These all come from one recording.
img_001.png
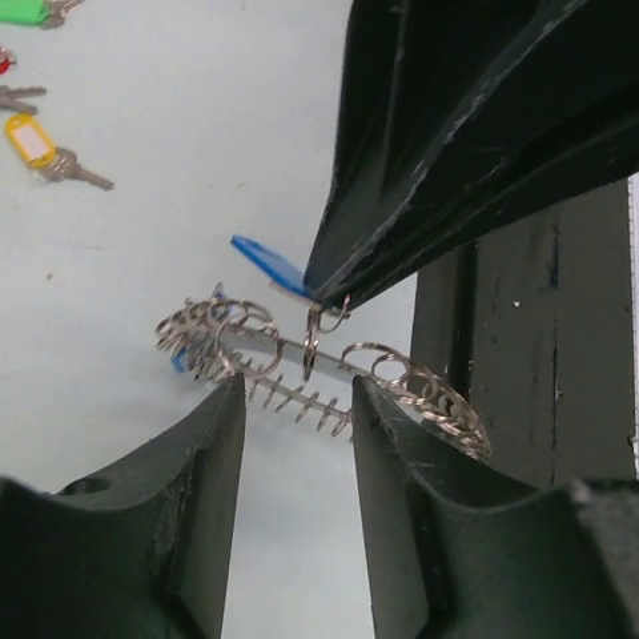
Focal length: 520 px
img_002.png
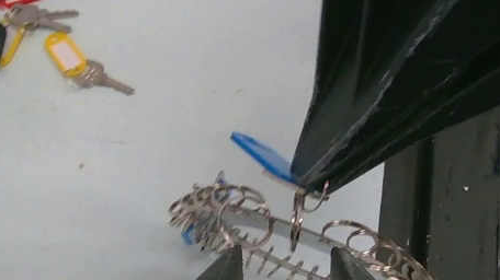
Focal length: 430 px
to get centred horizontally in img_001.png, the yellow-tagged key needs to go right.
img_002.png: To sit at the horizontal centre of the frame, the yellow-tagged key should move right.
